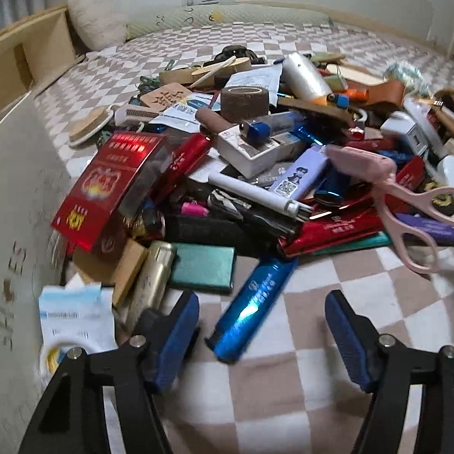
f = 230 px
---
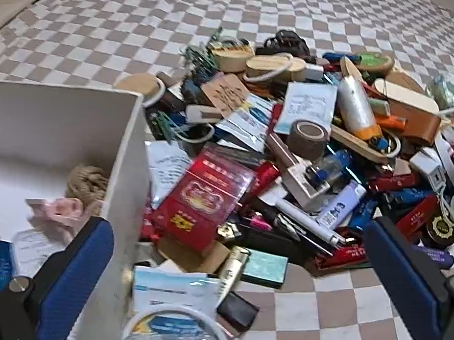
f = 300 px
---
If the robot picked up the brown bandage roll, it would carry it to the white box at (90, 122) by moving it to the left in the frame.
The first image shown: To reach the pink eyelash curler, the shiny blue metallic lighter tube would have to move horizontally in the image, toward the right.
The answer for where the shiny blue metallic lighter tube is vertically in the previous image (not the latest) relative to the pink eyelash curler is down.
